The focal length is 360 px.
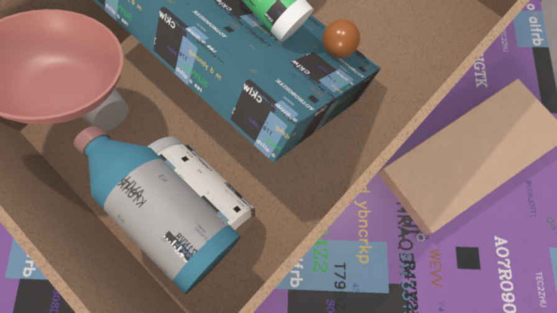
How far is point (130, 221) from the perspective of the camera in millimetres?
307

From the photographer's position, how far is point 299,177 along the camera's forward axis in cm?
46.3

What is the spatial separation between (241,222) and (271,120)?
0.120 meters

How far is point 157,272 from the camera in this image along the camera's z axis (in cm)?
43.9

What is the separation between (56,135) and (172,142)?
0.650ft

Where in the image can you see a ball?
(340, 38)

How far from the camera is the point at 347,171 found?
1.519 ft

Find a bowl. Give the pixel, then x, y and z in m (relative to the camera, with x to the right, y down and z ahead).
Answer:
(55, 66), at (-0.244, -0.099, 0.392)

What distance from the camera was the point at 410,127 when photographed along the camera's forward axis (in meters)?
0.301

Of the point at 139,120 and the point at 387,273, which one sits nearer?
the point at 387,273

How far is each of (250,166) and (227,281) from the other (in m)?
0.145

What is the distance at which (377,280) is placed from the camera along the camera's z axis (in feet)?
1.411

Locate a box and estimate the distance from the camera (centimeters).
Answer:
(471,156), 43.5 centimeters

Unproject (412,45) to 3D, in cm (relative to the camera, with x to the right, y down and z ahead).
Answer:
(19.0, -15.8, 50.8)

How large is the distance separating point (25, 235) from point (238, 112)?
20.5 cm

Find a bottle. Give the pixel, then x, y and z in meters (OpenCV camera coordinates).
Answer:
[156,208], at (-0.104, 0.044, 0.304)

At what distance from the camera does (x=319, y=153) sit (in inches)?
18.53

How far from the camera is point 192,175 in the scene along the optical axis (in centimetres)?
38.8

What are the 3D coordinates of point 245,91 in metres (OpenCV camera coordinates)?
(-0.031, -0.060, 0.330)

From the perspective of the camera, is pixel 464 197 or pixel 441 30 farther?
pixel 441 30

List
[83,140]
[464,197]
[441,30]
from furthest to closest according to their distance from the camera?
[441,30] > [464,197] > [83,140]
